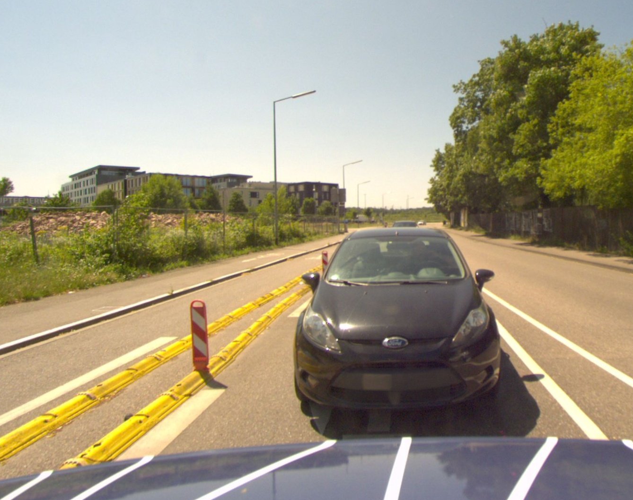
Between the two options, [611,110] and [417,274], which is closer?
[417,274]

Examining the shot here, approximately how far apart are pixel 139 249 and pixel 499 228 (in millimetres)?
28826

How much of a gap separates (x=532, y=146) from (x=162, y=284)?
19323mm

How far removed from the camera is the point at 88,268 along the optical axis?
12.6m

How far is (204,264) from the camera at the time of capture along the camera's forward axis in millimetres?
16963

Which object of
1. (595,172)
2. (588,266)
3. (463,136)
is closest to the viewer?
(595,172)

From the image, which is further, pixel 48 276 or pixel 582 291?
pixel 48 276

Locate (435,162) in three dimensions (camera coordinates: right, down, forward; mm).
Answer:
(17949, -13159, 61454)

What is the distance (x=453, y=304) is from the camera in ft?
11.7

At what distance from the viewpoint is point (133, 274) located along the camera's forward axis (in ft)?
42.9

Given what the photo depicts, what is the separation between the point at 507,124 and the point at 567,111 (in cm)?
545

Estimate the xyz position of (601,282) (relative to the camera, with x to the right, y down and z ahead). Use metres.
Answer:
(7.65, 0.90, 10.31)

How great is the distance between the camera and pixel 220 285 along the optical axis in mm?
12440

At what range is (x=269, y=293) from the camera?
34.7 feet

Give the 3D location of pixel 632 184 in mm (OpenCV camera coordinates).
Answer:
(10746, -2186, 12643)

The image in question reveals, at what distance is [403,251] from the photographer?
14.4 ft

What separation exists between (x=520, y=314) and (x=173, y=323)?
19.6 feet

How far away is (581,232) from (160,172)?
6434cm

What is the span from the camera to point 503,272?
12641mm

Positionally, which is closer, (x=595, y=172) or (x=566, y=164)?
(x=595, y=172)

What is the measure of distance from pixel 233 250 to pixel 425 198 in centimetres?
4844

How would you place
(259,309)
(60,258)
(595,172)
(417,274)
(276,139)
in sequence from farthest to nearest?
1. (276,139)
2. (60,258)
3. (595,172)
4. (259,309)
5. (417,274)

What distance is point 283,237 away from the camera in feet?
93.2
